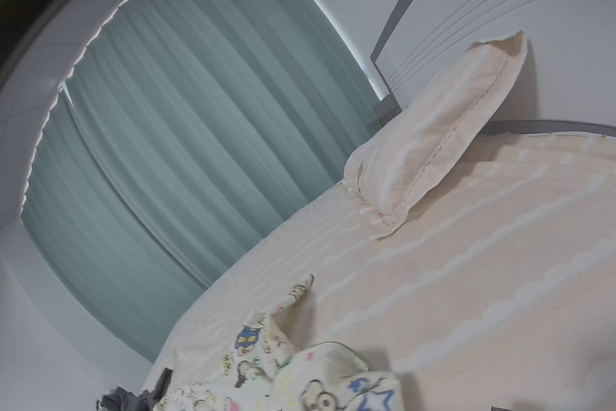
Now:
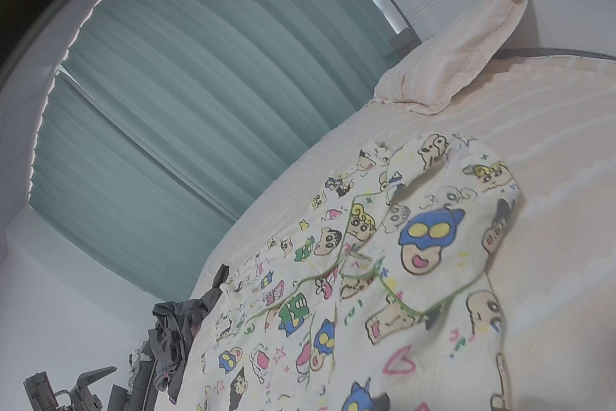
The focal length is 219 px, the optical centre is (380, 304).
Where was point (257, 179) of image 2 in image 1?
[232, 248]
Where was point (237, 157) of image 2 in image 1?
[212, 223]
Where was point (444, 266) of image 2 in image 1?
out of view
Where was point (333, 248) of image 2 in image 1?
out of view
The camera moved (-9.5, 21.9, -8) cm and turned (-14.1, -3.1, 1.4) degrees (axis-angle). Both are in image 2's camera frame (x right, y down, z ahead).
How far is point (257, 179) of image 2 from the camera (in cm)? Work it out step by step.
Same point in image 1: (232, 248)
Lens distortion: too large to triangulate
Depth ≈ 136.7 cm
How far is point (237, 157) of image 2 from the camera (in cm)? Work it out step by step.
Same point in image 1: (212, 223)
Lens distortion: too large to triangulate
Depth ≈ 119.9 cm
